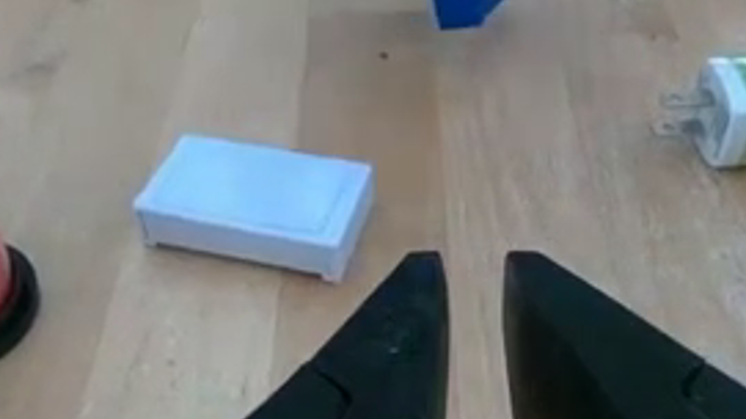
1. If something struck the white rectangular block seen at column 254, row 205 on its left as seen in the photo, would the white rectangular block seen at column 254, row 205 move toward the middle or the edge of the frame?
the middle
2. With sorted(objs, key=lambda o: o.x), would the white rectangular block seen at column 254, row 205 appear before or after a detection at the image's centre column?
before
